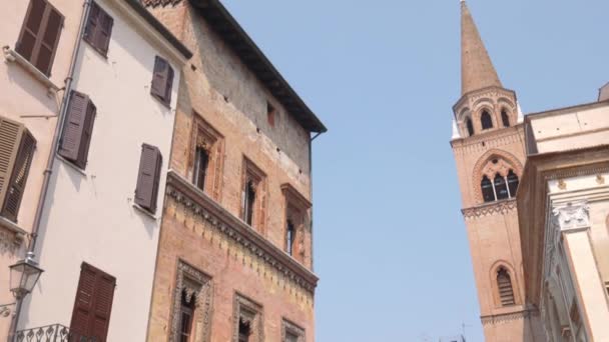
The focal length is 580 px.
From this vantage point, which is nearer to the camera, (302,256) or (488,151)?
(302,256)

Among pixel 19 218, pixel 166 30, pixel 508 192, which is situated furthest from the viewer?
pixel 508 192

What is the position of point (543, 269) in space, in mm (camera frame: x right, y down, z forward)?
(7509, 3101, 18234)

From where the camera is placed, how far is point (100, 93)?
10.7 meters

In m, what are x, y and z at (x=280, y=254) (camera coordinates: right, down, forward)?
(-0.63, 2.25, 15.63)

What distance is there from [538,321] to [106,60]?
2936cm

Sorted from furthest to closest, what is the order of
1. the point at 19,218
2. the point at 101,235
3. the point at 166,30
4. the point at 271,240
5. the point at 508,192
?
the point at 508,192
the point at 271,240
the point at 166,30
the point at 101,235
the point at 19,218

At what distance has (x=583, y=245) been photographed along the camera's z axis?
13.4 meters

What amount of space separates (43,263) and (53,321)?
2.81 ft

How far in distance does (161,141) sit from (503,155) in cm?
3284

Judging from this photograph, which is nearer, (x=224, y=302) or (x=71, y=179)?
(x=71, y=179)

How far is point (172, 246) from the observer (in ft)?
38.4

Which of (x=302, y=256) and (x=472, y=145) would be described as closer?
(x=302, y=256)

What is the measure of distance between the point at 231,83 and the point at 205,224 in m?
4.66

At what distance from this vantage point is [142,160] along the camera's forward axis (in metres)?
11.4

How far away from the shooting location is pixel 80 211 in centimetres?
949

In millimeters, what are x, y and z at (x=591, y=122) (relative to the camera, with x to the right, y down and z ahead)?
(7671, -1299, 15508)

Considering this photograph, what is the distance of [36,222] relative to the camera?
846 cm

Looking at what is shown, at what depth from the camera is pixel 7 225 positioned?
26.1 feet

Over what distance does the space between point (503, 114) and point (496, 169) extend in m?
5.36

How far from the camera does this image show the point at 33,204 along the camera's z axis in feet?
28.2

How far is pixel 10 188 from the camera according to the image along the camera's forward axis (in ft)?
26.8

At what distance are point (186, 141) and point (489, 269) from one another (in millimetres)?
27913
